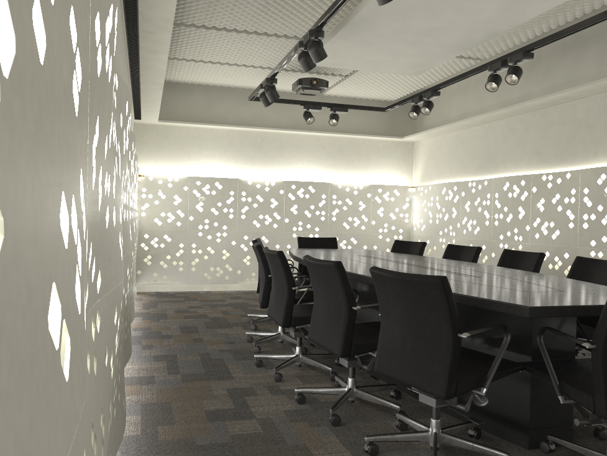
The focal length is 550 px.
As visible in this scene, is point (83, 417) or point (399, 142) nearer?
point (83, 417)

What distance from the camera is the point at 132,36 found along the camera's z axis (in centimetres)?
334

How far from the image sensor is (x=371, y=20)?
3.34 metres

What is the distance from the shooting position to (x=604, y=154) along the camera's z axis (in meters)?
4.46

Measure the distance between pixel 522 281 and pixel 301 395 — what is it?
4.12 feet

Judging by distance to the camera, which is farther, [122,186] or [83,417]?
[122,186]

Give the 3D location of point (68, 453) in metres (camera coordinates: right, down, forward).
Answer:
(-0.19, 0.18, 0.43)

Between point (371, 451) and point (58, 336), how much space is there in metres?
2.01

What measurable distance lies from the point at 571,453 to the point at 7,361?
8.29ft

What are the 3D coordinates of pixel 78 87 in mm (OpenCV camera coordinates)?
(-271, -169, 663)

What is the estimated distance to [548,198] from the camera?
4.97m

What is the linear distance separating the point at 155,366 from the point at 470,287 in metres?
2.01

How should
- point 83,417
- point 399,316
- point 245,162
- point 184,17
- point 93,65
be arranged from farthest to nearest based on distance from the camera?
1. point 245,162
2. point 184,17
3. point 399,316
4. point 93,65
5. point 83,417

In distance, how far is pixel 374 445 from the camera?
221 cm

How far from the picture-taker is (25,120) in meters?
0.34

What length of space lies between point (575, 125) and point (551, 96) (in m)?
0.35

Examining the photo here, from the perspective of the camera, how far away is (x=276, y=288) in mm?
3343

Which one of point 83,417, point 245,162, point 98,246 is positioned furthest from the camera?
point 245,162

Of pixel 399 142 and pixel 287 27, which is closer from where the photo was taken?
pixel 287 27

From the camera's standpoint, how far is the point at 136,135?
6.59 metres

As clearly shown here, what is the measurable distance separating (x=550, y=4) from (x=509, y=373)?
2076 millimetres

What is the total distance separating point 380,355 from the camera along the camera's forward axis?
229cm

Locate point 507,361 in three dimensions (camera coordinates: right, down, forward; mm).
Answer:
(827, 542, 2240)
